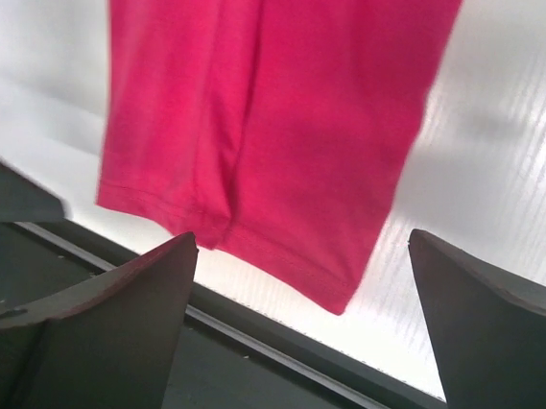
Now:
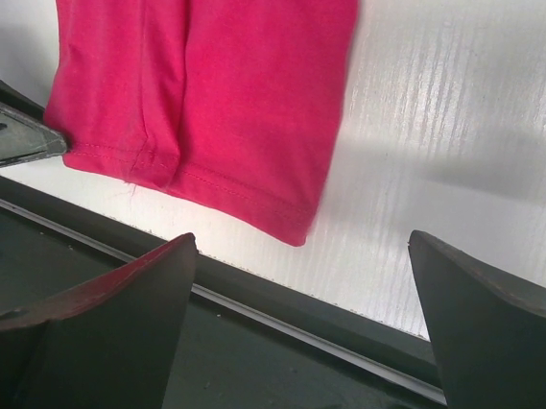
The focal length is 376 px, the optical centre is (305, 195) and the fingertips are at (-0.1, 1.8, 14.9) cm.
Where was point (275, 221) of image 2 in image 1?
[319, 290]
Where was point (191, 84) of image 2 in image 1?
[247, 154]
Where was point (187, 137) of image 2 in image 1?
[237, 200]
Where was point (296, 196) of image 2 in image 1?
[342, 270]
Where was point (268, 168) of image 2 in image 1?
[316, 240]
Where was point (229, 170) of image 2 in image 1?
[277, 235]
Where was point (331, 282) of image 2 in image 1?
[363, 346]
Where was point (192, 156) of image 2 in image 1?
[240, 217]
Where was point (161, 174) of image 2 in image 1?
[211, 234]
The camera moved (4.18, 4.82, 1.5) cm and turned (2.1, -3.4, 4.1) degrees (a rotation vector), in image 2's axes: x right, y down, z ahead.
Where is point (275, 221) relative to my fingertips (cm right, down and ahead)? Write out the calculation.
Match in image 1: (319, 290)
Lens distortion: small
Without the rotation = (319, 290) rotated by (-2.1, 3.4, -4.1) degrees = (349, 303)
Disparity in y = 303 − 221 = 82 px
Pixels from centre = 303 − 195 = 108 px
Depth = (focal length × move down − pixels from centre × move ahead) / disparity = (376 × 4.82 − 108 × 1.5) / 82 = (1812.32 − 162) / 82 = 1650.32 / 82 = 20.1 cm
Right of the camera = (x − centre x) × depth / focal length = (275 − 305) × 20.1 / 376 = -1.6 cm
Down from the camera = (y − centre y) × depth / focal length = (221 − 195) × 20.1 / 376 = 1.4 cm
Offset = (right, down, depth) − fingertips = (-1.6, 1.4, 20.1) − (-0.1, 1.8, 14.9) = (-1.5, -0.4, 5.2) cm
If I closed now, would that point be between the fingertips? no
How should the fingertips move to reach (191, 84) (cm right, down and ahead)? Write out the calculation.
Match in image 1: (247, 154)
Lens distortion: small
Without the rotation = (247, 154) rotated by (-2.1, 3.4, -4.1) degrees = (268, 172)
Disparity in y = 172 − 84 = 88 px
Pixels from centre = 172 − 195 = -23 px
Depth = (focal length × move down − pixels from centre × move ahead) / disparity = (376 × 4.82 − (-23) × 1.5) / 88 = (1812.32 − (-34.5)) / 88 = 1846.82 / 88 = 21.0 cm
Right of the camera = (x − centre x) × depth / focal length = (191 − 305) × 21.0 / 376 = -6.4 cm
Down from the camera = (y − centre y) × depth / focal length = (84 − 195) × 21.0 / 376 = -6.2 cm
Offset = (right, down, depth) − fingertips = (-6.4, -6.2, 21.0) − (-0.1, 1.8, 14.9) = (-6.3, -8.0, 6.1) cm
If I closed now, would that point be between the fingertips? no
